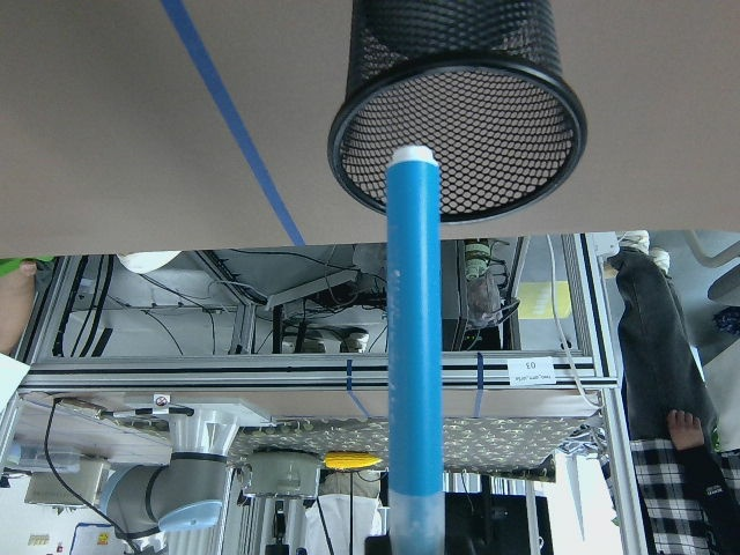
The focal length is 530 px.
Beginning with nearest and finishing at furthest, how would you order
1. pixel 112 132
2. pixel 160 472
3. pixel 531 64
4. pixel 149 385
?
1. pixel 531 64
2. pixel 112 132
3. pixel 149 385
4. pixel 160 472

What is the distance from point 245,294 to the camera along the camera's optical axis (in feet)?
7.873

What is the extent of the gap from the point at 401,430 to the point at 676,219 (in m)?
0.347

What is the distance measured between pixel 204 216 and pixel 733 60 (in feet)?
1.150

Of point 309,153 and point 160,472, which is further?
point 160,472

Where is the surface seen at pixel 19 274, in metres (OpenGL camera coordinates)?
(-0.643, 0.002, -0.974)

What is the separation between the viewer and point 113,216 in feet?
1.374

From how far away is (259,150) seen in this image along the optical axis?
341 mm

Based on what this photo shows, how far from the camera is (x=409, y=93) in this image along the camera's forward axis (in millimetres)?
229

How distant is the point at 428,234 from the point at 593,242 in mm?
1065

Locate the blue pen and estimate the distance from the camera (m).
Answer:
[414,347], 0.139 m

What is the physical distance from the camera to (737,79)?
10.85 inches

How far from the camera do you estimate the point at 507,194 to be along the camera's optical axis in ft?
0.735

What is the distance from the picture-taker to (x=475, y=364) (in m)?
1.008

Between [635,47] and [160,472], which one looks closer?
[635,47]

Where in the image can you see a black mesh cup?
[458, 128]

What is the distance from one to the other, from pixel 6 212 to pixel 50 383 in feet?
2.721

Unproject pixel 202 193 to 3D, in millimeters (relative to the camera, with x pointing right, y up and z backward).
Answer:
(-121, 60, -387)

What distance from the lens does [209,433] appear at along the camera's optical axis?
1138 millimetres
